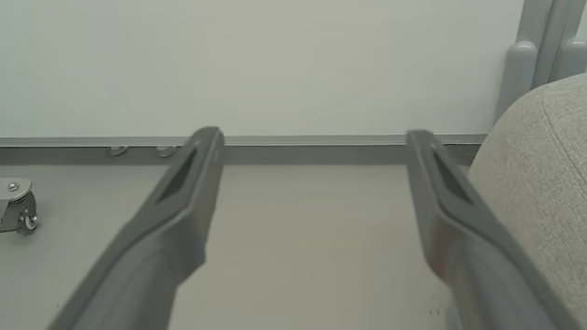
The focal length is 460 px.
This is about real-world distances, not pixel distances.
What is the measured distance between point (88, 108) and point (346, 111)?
1.349ft

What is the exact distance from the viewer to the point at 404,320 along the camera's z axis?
0.571 metres

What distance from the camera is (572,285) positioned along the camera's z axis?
26.1 cm

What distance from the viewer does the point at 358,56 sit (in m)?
0.629

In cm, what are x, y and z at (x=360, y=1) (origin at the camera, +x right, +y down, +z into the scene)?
(8.8, -21.2, 57.7)

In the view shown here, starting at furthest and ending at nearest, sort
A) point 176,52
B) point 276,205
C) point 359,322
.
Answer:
point 276,205, point 176,52, point 359,322

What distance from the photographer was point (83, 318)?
0.225ft

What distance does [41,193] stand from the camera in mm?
797

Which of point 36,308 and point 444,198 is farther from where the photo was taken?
point 36,308

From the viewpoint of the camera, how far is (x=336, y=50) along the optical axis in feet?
2.054

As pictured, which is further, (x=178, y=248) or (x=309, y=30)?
(x=309, y=30)

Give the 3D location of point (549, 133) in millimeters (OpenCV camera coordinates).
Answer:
(182, -22, 325)

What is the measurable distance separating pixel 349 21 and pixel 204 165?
1.776 ft

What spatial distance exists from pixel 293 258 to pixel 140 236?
581 millimetres

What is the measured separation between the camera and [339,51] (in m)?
0.626

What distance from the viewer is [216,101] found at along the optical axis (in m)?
0.700

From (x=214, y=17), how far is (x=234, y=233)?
12.32 inches

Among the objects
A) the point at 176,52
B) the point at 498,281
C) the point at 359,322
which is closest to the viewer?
the point at 498,281

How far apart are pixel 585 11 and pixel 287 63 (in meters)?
0.396

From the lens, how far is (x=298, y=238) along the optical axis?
676 mm

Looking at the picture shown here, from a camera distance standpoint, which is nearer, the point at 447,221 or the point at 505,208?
the point at 447,221

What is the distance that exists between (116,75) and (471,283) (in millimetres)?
692

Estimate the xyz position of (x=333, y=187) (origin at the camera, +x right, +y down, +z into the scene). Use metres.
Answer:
(0.064, 0.035, 0.744)
